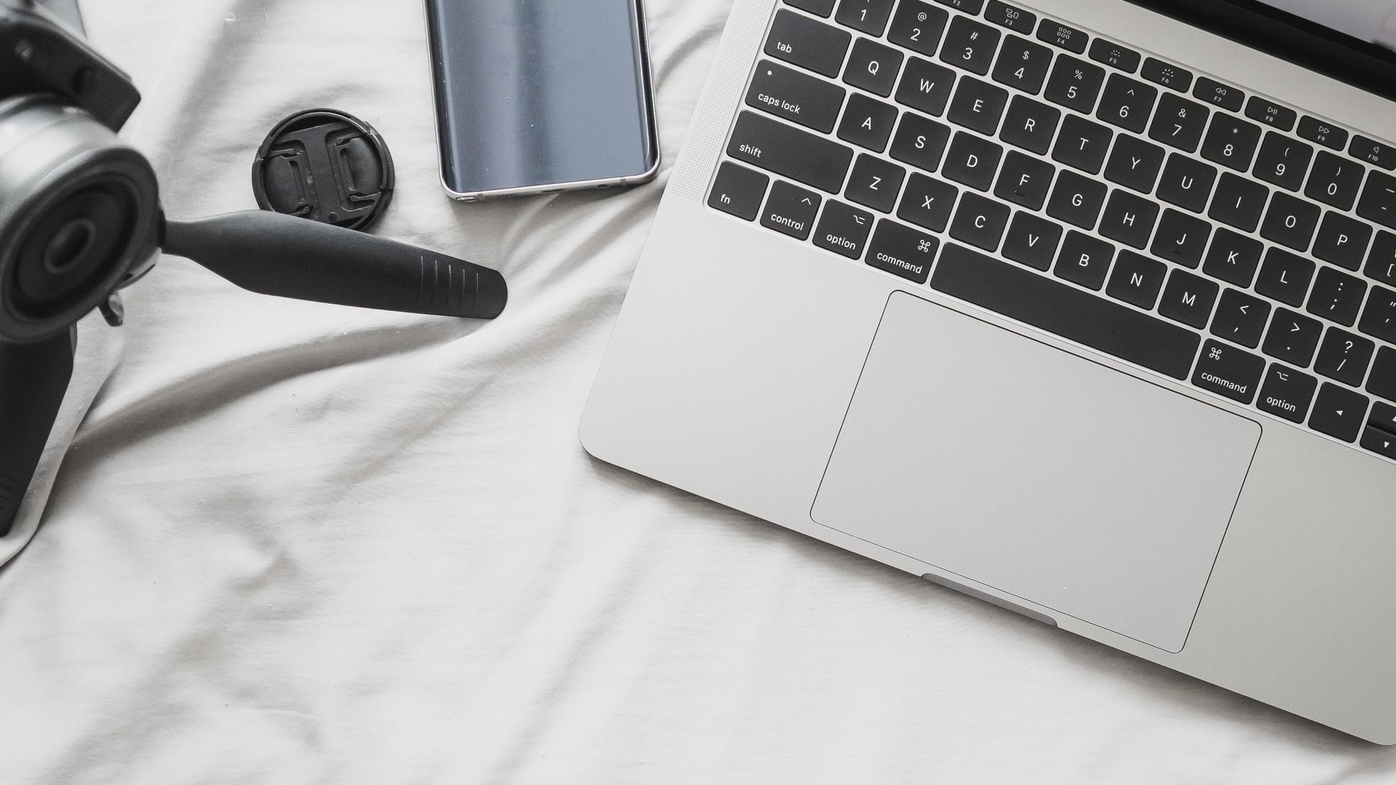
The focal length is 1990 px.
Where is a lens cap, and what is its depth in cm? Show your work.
Location: (323, 169)
Edges: (257, 156), (394, 183)
Size in pixels = sqrt((394 - 257)^2 + (183 - 156)^2) = 140 px
Real size: about 4.8 cm
Depth = focal length * real size / size in pixels = 1990 * 4.8 / 140 = 68.2 cm
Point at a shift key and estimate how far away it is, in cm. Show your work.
Location: (790, 152)
Edges: (731, 130), (848, 173)
Size in pixels = sqrt((848 - 731)^2 + (173 - 130)^2) = 125 px
Real size: about 4.2 cm
Depth = focal length * real size / size in pixels = 1990 * 4.2 / 125 = 66.9 cm
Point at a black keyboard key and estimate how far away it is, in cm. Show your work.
Location: (1067, 312)
Edges: (940, 266), (1191, 359)
Size in pixels = sqrt((1191 - 940)^2 + (359 - 266)^2) = 268 px
Real size: about 8.9 cm
Depth = focal length * real size / size in pixels = 1990 * 8.9 / 268 = 66.1 cm
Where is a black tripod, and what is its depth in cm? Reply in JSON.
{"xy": [223, 253], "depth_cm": 59.7}
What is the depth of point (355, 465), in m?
0.684
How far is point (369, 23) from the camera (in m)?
0.693
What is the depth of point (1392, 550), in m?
0.664
